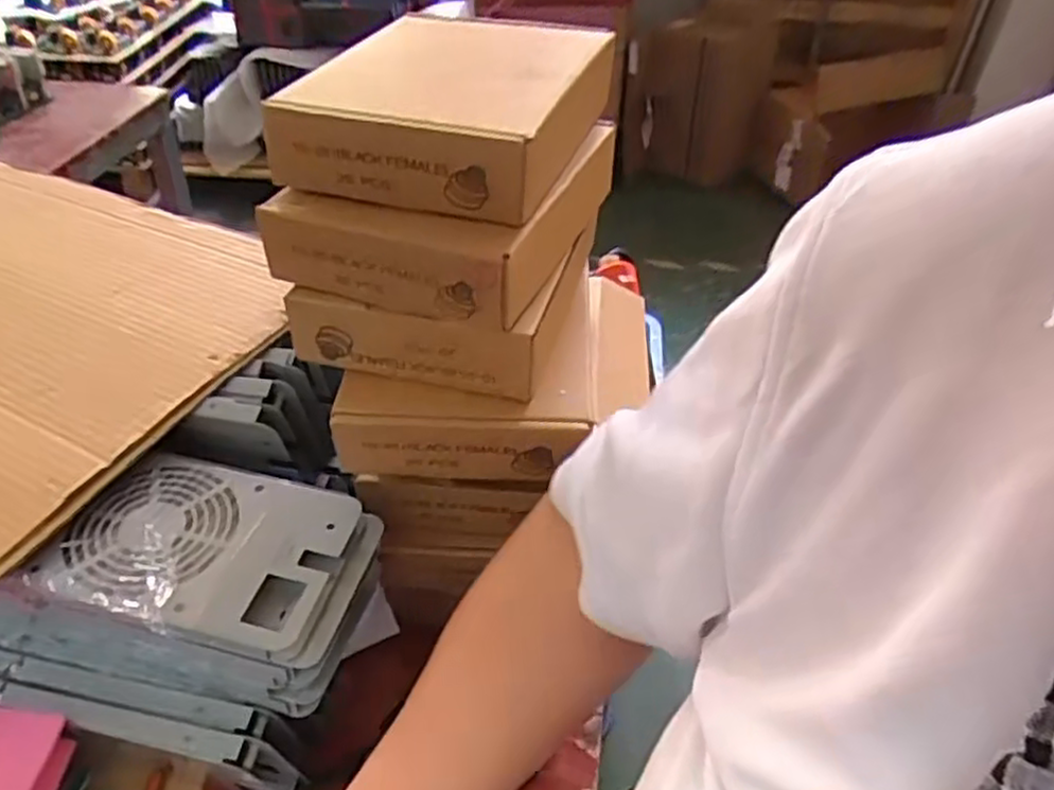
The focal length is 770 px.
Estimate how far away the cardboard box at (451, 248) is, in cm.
41.6
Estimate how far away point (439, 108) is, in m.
0.384
